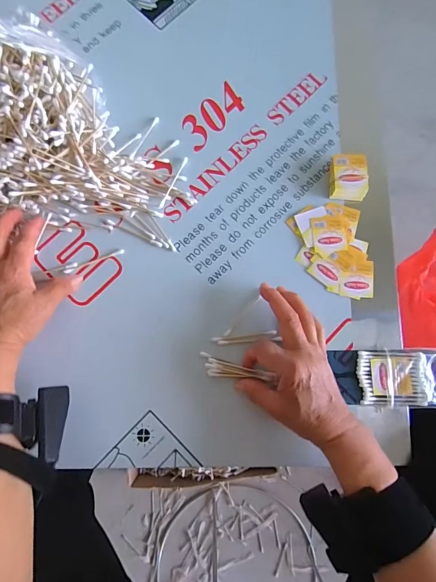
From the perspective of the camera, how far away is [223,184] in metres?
0.428

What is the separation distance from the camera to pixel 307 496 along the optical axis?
343 mm

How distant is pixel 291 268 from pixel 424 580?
0.298m

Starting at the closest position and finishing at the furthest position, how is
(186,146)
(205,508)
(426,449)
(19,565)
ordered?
1. (19,565)
2. (426,449)
3. (186,146)
4. (205,508)

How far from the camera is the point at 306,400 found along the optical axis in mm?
326

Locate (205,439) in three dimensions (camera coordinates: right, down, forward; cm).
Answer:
(-1.5, 16.9, 39.4)

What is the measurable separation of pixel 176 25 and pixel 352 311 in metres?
0.436

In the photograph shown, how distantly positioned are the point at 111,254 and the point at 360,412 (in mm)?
336

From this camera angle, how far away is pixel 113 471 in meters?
0.781

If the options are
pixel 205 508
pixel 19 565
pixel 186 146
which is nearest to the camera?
pixel 19 565

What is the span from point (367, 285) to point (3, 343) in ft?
1.281

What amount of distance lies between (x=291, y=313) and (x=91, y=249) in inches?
9.54

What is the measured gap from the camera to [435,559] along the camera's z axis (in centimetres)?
26.9

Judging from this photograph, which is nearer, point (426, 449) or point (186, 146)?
point (426, 449)

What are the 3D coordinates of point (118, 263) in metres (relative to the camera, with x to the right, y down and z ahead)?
(-0.118, -0.032, 0.409)

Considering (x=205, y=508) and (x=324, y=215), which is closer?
(x=324, y=215)

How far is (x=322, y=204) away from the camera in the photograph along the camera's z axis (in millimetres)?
423

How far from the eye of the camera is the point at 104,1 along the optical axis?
46.2 cm

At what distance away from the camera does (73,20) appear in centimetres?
45.8

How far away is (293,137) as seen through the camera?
439mm

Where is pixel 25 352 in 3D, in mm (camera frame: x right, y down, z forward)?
(-209, 66, 377)

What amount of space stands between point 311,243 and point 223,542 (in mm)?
707
